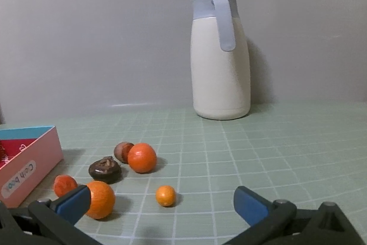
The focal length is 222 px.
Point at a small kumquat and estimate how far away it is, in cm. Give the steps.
Location: (165, 196)
Edges: (166, 185), (166, 207)
Apparent size = 207 - 185 = 22 px
Actual size ~ 2.2 cm
Distance = focal length * actual size / apparent size = 222 * 2.2 / 22 = 22.2 cm
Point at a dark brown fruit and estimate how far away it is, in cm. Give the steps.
Location: (104, 169)
Edges: (92, 178), (119, 164)
Apparent size = sqrt((119 - 92)**2 + (178 - 164)**2) = 30 px
Actual size ~ 3.8 cm
Distance = focal length * actual size / apparent size = 222 * 3.8 / 30 = 28.1 cm
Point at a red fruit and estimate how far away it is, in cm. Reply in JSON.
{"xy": [64, 184], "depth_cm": 23.6}
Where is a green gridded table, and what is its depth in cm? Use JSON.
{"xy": [288, 159], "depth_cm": 27.1}
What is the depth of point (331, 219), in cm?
6.8
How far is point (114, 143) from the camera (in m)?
0.39
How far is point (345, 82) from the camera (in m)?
0.47
